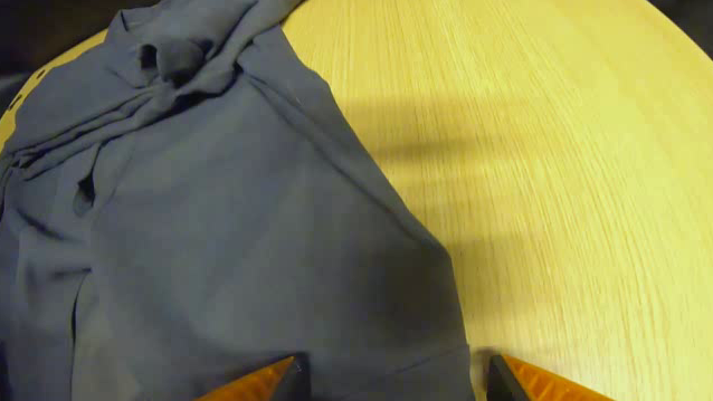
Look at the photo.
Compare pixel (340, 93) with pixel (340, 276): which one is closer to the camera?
Pixel (340, 276)
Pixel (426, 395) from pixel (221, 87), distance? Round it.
28 cm
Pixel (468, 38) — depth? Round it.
25 cm
